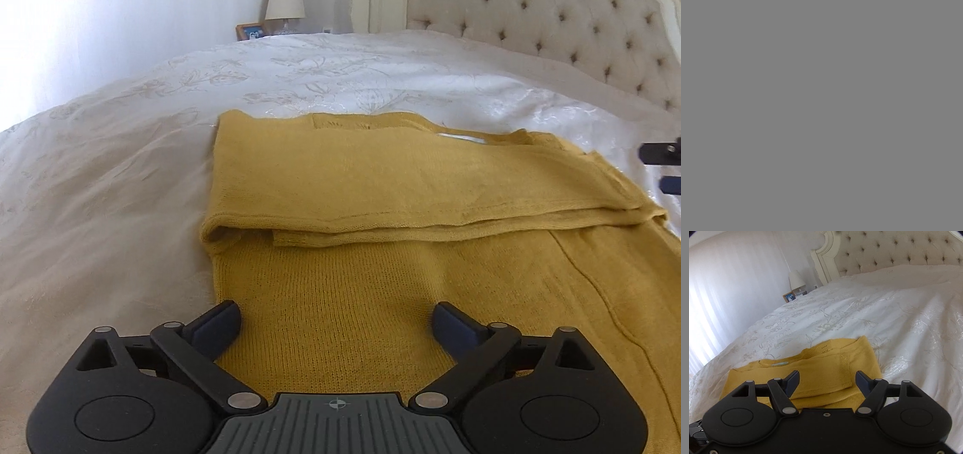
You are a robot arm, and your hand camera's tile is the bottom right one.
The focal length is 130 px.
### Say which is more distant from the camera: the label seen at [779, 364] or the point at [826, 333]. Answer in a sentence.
Of the two, the label seen at [779, 364] and the point at [826, 333], the farther is the point at [826, 333].

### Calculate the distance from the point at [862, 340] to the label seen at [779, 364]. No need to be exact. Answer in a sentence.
Between the point at [862, 340] and the label seen at [779, 364], the distance is 8 inches.

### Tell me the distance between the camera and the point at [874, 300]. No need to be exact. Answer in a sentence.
The distance between the lens and the point at [874, 300] is 15 inches.

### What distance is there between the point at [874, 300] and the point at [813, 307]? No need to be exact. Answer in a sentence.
The distance from the point at [874, 300] to the point at [813, 307] is 11 inches.

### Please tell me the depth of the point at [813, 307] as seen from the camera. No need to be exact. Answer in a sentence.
In this image, the depth of the point at [813, 307] is roughly 22 inches.

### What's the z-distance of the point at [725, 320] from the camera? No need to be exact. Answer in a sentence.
The range from the camera to the point at [725, 320] is 41 inches.

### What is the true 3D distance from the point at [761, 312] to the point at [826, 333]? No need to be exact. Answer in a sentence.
Taking depth into account, the point at [761, 312] and the point at [826, 333] are 52 inches apart.

